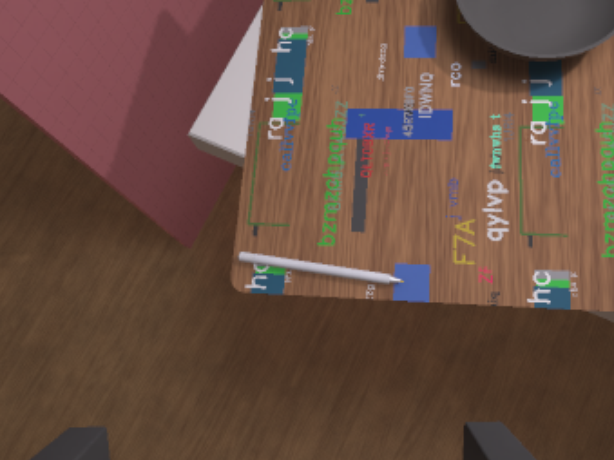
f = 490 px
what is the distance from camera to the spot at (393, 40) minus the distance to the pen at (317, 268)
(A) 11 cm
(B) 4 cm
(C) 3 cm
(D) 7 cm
D
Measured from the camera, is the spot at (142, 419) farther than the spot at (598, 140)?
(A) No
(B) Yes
B
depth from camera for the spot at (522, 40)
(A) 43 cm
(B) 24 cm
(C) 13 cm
A
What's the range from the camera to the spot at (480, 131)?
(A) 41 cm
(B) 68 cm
A
